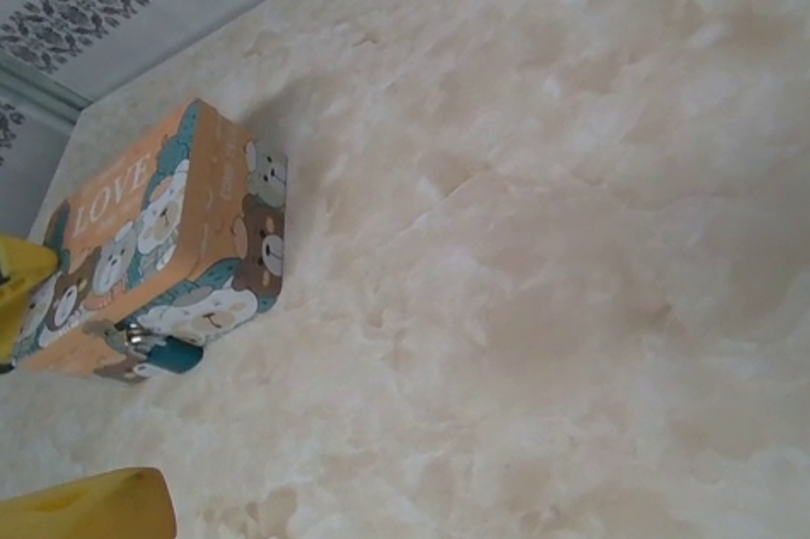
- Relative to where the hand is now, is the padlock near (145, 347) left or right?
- left
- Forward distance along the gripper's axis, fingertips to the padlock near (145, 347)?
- roughly 277 mm
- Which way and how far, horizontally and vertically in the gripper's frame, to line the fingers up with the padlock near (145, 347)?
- left: 219 mm, then down: 162 mm
